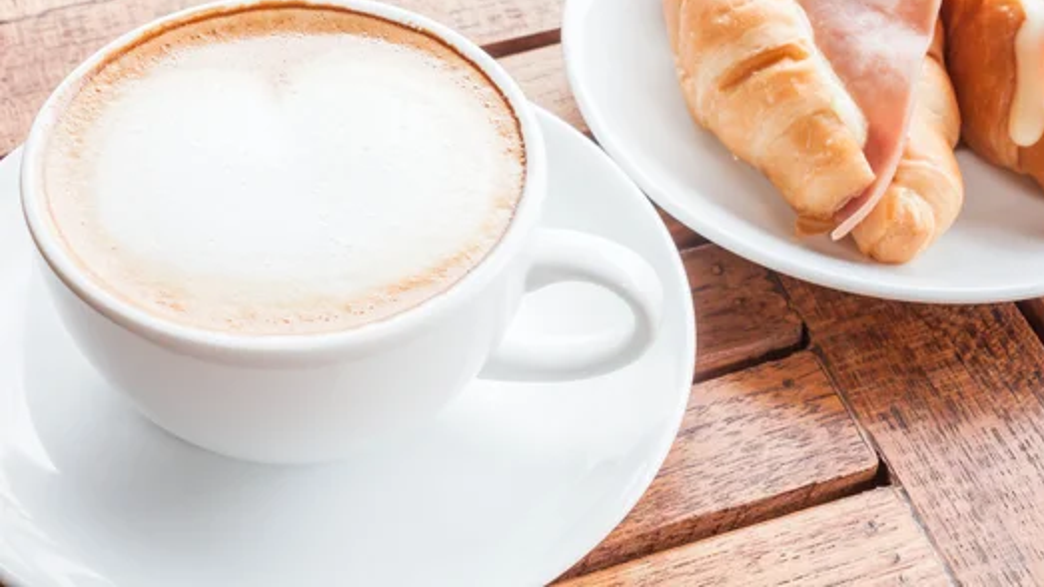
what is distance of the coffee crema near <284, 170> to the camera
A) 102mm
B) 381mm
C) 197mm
B
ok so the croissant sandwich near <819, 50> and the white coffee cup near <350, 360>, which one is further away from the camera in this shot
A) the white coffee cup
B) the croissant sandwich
B
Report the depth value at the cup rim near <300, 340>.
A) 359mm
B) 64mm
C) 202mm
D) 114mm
A
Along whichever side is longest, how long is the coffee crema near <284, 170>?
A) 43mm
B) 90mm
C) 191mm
B
